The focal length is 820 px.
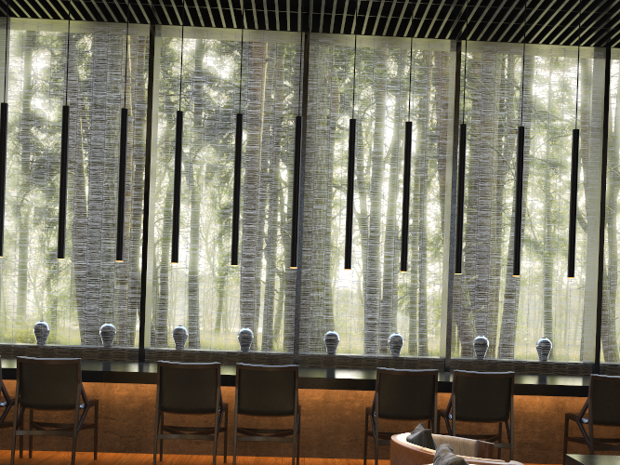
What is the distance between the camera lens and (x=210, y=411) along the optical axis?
19.8 feet

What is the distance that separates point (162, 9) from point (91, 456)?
4295mm

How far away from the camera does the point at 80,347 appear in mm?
8017

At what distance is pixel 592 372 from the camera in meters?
8.07

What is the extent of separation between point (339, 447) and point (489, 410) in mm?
1369

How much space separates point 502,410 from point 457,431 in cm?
80

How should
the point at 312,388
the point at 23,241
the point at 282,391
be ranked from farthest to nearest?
the point at 23,241
the point at 312,388
the point at 282,391

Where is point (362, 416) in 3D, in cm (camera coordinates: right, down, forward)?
(43, 153, 675)

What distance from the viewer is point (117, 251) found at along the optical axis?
270 inches

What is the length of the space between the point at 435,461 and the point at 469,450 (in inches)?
44.7

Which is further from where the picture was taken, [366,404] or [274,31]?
[274,31]

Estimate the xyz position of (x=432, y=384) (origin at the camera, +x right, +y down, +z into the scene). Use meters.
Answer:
(0.92, 1.13, 6.04)

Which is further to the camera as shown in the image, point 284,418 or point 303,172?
point 303,172

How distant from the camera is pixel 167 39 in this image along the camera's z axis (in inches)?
326

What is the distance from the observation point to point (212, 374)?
6.01 meters

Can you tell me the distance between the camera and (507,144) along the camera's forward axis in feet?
27.1

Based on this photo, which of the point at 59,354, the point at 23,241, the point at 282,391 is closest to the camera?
the point at 282,391

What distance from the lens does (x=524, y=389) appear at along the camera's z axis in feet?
21.2

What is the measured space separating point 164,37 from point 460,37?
9.53ft

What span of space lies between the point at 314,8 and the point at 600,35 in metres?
2.74

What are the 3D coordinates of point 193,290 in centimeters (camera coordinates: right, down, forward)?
(-295, 149, 2096)

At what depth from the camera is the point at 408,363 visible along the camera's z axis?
8.06m

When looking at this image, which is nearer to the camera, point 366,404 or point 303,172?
point 366,404
